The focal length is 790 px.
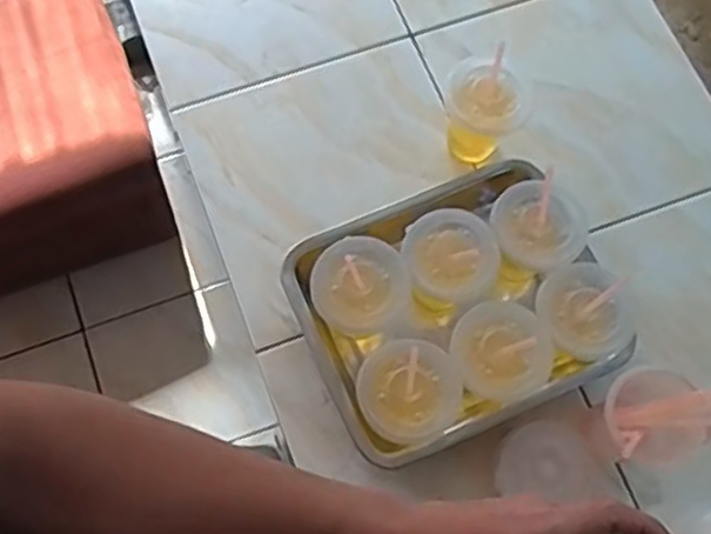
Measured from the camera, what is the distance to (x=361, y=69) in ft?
3.03

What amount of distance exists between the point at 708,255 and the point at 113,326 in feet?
3.43

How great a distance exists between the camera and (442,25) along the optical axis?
947mm

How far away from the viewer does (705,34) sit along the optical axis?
81.87 inches

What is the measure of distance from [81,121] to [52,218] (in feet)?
0.53

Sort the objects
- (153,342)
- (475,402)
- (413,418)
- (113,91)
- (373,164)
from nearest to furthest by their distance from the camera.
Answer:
(413,418) → (475,402) → (373,164) → (113,91) → (153,342)

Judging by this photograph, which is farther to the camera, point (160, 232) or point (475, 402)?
point (160, 232)

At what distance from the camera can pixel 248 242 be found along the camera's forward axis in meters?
0.84

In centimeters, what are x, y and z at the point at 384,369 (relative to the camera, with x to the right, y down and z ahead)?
(2.6, 9.3, 71.1)

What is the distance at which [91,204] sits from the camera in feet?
4.05

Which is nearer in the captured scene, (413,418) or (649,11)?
(413,418)

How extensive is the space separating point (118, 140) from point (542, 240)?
742 mm

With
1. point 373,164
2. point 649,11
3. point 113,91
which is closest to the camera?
point 373,164

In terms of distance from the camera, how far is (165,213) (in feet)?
4.71

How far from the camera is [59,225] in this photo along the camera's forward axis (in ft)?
4.02

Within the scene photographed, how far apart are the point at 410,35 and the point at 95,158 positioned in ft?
1.82

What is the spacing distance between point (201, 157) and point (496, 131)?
1.061ft

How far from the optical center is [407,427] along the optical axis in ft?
2.29

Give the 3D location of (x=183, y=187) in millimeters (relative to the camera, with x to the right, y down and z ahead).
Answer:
(-348, -161, 1576)

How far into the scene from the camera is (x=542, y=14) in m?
0.96

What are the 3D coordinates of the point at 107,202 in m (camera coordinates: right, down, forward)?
(-0.402, -0.104, 1.256)

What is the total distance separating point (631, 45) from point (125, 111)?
75.9 centimetres

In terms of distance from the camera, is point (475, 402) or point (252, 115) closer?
point (475, 402)
